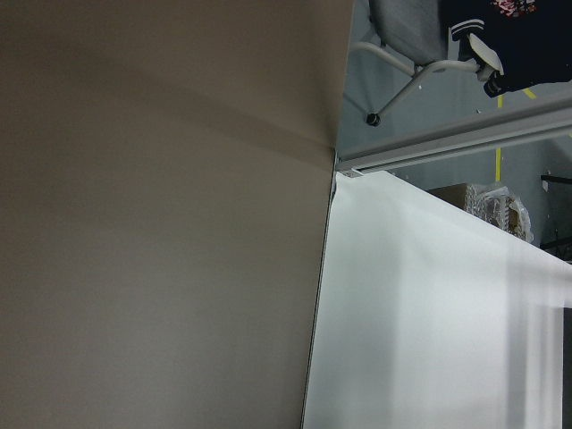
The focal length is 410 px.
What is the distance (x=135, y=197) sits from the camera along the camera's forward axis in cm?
38.0

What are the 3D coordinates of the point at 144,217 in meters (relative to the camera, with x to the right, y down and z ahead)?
(-0.133, 0.004, 0.384)

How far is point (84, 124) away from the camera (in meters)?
0.358

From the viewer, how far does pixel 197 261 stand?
41.3cm

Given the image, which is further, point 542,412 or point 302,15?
point 542,412

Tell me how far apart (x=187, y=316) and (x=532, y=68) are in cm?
141.9

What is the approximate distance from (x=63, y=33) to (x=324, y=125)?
1.006ft

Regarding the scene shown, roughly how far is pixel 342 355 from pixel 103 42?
1.458 ft

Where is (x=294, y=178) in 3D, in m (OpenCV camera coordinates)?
(0.009, -0.042, 0.500)

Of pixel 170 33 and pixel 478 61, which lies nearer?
pixel 170 33

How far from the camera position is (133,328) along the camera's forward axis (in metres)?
0.369

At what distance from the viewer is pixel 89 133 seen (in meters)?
0.360

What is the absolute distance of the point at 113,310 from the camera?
360mm

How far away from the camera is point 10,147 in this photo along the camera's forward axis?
0.323 m

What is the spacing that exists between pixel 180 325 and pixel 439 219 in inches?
19.16

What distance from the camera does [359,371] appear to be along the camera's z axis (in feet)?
1.812

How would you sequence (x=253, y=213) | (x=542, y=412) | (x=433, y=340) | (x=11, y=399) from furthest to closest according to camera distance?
(x=542, y=412) → (x=433, y=340) → (x=253, y=213) → (x=11, y=399)

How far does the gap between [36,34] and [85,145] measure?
0.097m

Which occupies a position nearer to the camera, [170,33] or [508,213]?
[170,33]

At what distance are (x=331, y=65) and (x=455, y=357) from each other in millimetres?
523

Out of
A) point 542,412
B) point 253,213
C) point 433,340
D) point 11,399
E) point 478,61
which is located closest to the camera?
point 11,399

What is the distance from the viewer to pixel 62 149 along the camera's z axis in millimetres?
345

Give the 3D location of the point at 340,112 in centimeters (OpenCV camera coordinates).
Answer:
(7.2, -13.7, 55.9)
